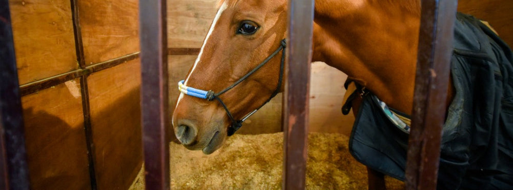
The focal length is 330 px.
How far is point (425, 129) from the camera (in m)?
0.865
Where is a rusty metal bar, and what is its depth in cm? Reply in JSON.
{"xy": [74, 74], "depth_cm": 152.1}
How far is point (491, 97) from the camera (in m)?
1.333
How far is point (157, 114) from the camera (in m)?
0.835
